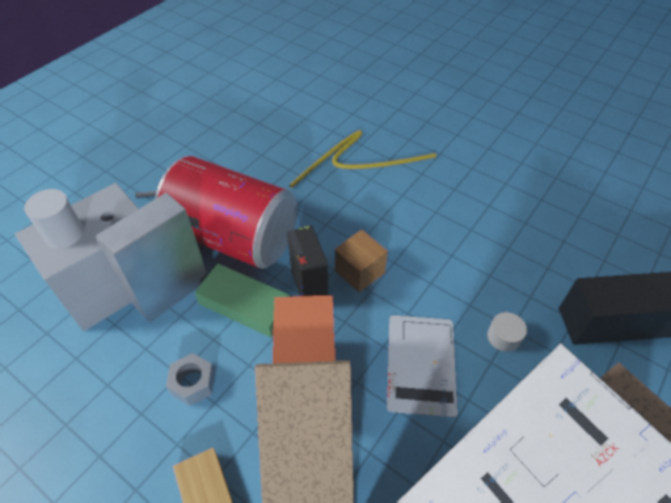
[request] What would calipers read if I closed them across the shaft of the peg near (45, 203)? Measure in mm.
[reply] 29 mm
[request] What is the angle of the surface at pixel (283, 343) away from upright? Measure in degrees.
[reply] 90 degrees
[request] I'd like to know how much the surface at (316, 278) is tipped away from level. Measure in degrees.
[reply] 90 degrees
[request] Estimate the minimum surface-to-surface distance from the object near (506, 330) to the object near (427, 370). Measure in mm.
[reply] 29 mm
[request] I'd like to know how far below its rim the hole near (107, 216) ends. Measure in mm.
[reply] 9 mm
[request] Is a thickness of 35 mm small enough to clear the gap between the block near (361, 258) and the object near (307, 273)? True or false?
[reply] false
